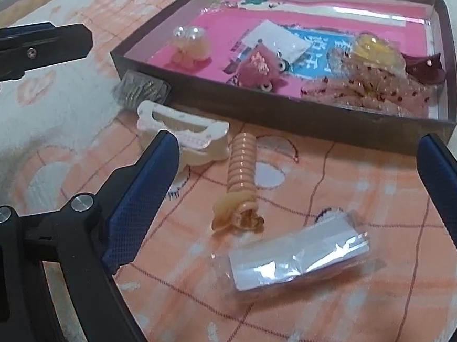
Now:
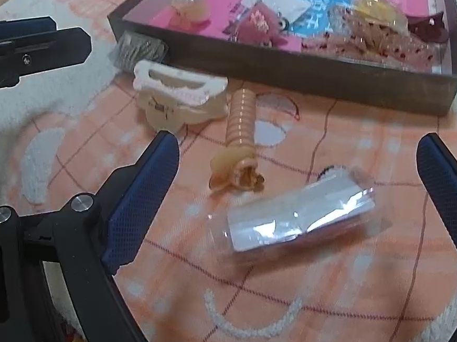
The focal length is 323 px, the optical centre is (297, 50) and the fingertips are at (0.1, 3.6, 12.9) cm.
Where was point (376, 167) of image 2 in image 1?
[372, 210]
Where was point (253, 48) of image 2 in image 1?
[253, 93]
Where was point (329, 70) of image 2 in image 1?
[328, 115]
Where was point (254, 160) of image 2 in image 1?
[255, 203]
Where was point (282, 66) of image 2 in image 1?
[281, 111]
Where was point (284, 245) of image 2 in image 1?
[283, 285]
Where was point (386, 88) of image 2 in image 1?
[383, 133]
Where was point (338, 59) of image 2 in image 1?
[336, 106]
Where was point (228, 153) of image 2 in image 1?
[230, 197]
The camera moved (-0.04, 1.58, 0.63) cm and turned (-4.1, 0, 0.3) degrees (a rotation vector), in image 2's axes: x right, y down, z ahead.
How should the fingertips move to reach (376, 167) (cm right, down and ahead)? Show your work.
Same point in image 1: (372, 210)
Lens distortion: too large to triangulate
Estimated depth ≈ 17.9 cm
Right of the camera ≈ 4.7 cm
Down from the camera ≈ 7.0 cm
From the fingertips = (right, down, depth) - fingertips = (4.7, 7.0, 17.9) - (0.1, 3.6, 12.9) = (4.6, 3.4, 5.0) cm
Would the fingertips close on that exact spot? no
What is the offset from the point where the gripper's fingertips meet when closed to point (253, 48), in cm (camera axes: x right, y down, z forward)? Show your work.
Same point in image 1: (253, 93)
Lens distortion: small
Corrected for the turn = (253, 93) rotated by (4.1, 0, -0.3) degrees = (253, 70)
Parallax in y = 70 - 48 = 22 px
Pixels from centre = 70 - 50 = 20 px
Depth = (focal length · move down - pixels from centre · move ahead) / parallax = (323 · 1.58 - 20 · 0.63) / 22 = (510.34 - 12.6) / 22 = 497.74 / 22 = 22.6 cm
Right of the camera = (x - centre x) · depth / focal length = (253 - 297) · 22.6 / 323 = -3.1 cm
Down from the camera = (y - centre y) · depth / focal length = (48 - 50) · 22.6 / 323 = -0.1 cm
From the fingertips = (right, down, depth) - fingertips = (-3.1, -0.1, 22.6) - (0.1, 3.6, 12.9) = (-3.2, -3.7, 9.7) cm
Would the fingertips close on that exact spot? no
